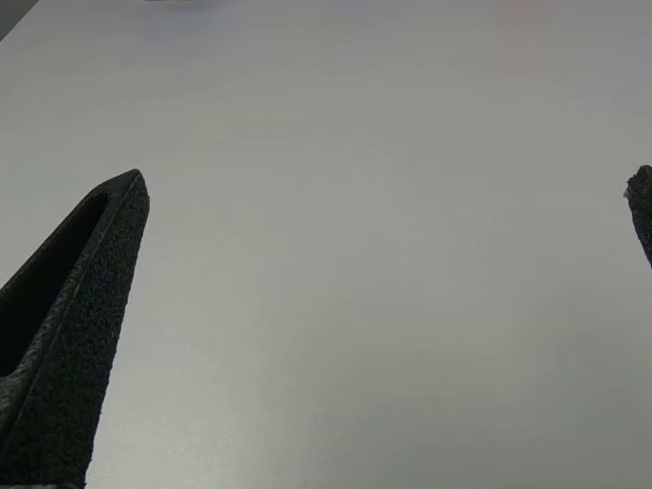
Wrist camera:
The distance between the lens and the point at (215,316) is 267 mm.
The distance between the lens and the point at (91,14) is 482 mm.
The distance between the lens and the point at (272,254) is 289 mm.
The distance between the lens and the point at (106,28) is 465 mm.
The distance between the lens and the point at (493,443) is 219 mm.
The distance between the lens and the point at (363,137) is 347 mm.
